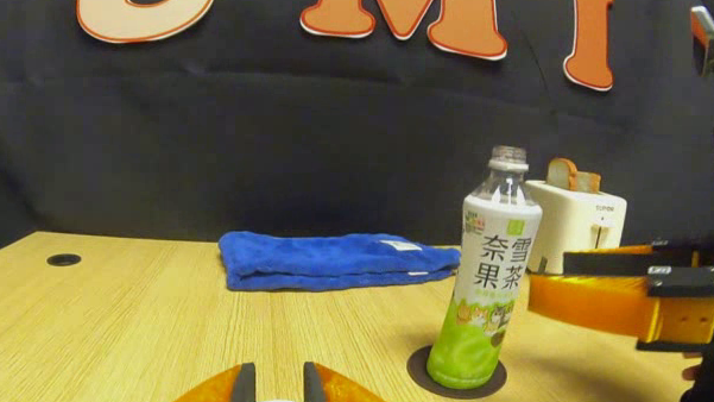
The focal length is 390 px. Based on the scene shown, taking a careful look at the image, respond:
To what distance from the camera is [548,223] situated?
59.6 cm

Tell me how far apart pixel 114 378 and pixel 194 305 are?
0.615ft

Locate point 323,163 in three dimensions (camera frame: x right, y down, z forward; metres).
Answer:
(-0.055, -0.071, 0.634)

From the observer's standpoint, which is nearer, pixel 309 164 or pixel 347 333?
pixel 347 333

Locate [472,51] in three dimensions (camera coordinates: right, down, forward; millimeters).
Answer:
(218, -296, 613)

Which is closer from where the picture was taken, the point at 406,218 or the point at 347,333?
the point at 347,333

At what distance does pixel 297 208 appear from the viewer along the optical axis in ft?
2.135

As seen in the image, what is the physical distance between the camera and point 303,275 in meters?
0.530

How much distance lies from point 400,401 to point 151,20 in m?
0.708

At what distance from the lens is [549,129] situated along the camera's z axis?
2.271 ft

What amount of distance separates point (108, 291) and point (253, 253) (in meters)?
0.221

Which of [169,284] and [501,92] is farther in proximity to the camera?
[501,92]

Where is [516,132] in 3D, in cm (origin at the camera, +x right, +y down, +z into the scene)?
(31.3, -14.6, 68.2)

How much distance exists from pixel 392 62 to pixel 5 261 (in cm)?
76.7

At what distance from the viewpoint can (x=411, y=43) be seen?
0.593 metres

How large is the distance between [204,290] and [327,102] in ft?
1.256

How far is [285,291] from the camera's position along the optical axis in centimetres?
51.9

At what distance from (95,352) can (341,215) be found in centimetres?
46.8

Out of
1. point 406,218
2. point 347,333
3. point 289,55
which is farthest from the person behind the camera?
point 406,218

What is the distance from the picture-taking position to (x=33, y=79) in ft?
1.560

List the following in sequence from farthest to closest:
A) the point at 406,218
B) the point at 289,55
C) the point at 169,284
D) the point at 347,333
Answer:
the point at 406,218 → the point at 289,55 → the point at 169,284 → the point at 347,333

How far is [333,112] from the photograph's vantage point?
60.8 cm

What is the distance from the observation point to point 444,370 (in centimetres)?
31.1
